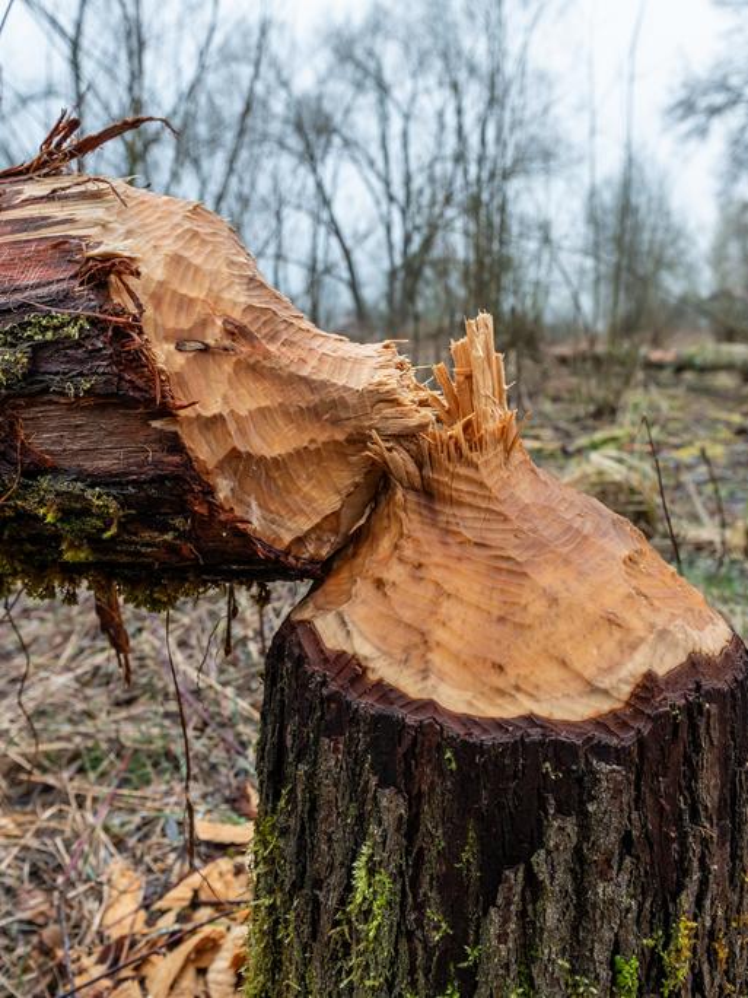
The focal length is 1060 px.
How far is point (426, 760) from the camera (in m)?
0.63
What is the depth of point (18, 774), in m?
1.26
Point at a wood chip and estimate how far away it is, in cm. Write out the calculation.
Position in the image: (123, 902)
Edge pixels: (120, 937), (124, 863)
Apparent size = sqrt((124 - 120)^2 + (937 - 863)^2) = 74 px
Real size: about 7.3 cm
Distance = focal length * real size / apparent size = 1060 * 7.3 / 74 = 104.6 cm
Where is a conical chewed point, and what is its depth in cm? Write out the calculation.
Position in the image: (503, 574)
Edge pixels: (376, 451), (665, 674)
Apparent size = sqrt((665 - 376)^2 + (674 - 451)^2) = 365 px
Real size: about 23.6 cm
Distance = focal length * real size / apparent size = 1060 * 23.6 / 365 = 68.5 cm
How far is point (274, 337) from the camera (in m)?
0.72
